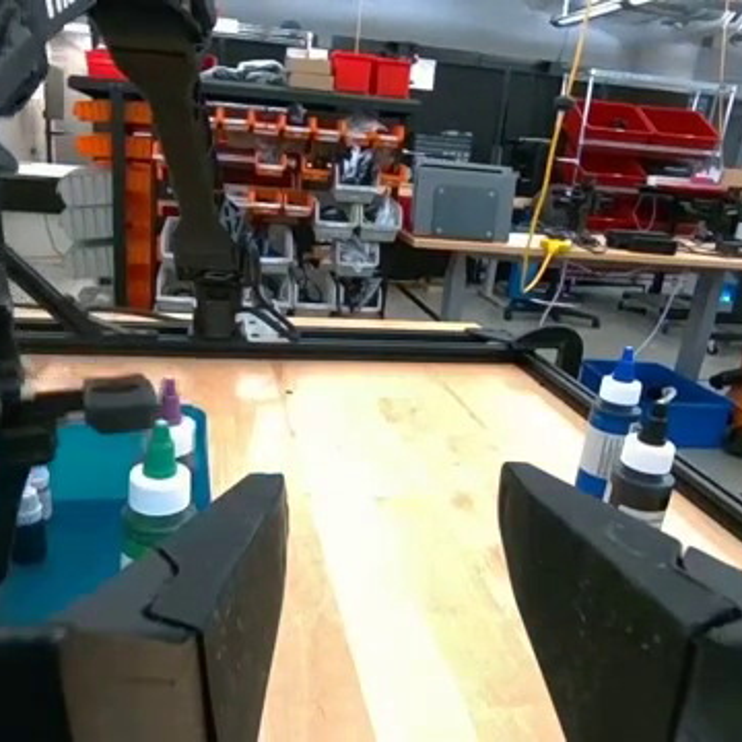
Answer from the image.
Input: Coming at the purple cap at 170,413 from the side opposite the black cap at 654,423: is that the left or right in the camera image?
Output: Left
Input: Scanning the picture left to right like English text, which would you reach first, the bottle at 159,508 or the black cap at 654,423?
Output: The bottle
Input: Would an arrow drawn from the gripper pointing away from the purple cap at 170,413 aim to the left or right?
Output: Right
